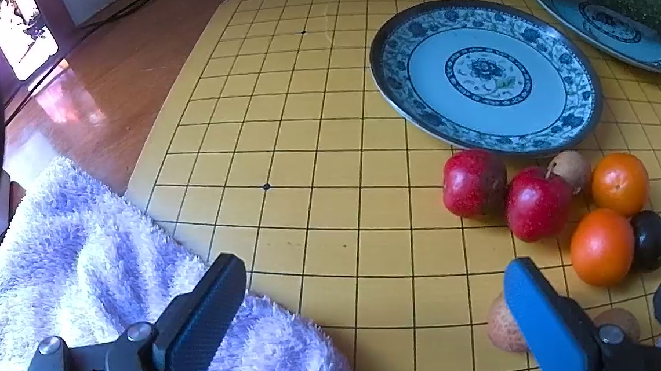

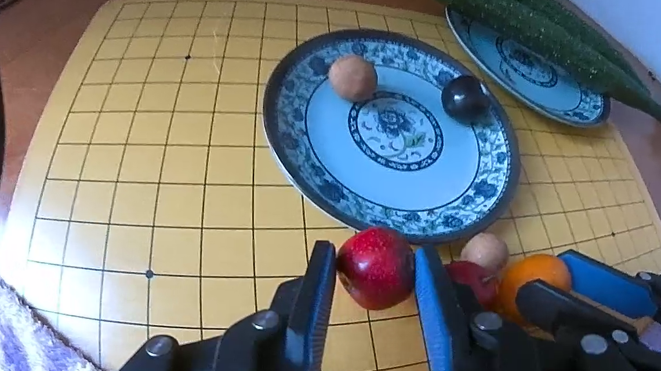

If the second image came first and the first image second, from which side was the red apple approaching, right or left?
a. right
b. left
b. left

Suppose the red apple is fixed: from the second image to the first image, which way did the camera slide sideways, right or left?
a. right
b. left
b. left

